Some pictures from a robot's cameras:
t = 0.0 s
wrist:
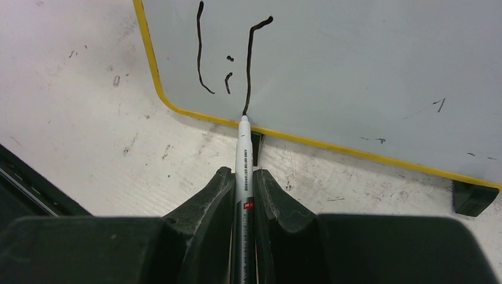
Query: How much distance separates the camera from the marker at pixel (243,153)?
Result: Roughly 14.9 cm.
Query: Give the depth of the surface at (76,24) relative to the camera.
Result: Roughly 26.9 cm.
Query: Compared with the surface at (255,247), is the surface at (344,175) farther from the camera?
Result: Yes.
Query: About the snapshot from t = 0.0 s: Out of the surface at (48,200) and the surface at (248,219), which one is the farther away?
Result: The surface at (48,200).
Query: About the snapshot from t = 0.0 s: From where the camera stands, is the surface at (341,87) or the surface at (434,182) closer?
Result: The surface at (341,87).
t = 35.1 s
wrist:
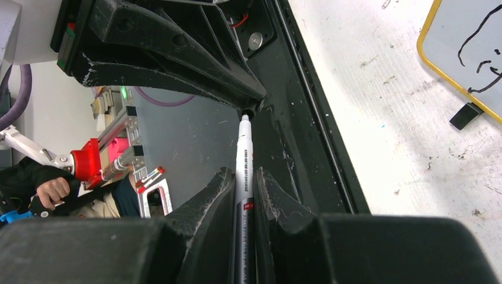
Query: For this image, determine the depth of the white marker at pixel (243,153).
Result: Roughly 15.2 cm.
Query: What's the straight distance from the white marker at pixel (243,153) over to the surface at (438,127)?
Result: Roughly 23.2 cm.
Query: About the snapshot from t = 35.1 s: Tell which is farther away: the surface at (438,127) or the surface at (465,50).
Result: The surface at (438,127).
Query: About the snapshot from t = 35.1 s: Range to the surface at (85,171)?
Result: Roughly 84.6 cm.
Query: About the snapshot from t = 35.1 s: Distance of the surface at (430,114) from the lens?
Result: Roughly 27.1 cm.
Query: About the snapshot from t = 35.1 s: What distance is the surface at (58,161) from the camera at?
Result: Roughly 82.8 cm.
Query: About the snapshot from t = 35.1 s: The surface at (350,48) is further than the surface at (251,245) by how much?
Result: Roughly 22.1 cm.
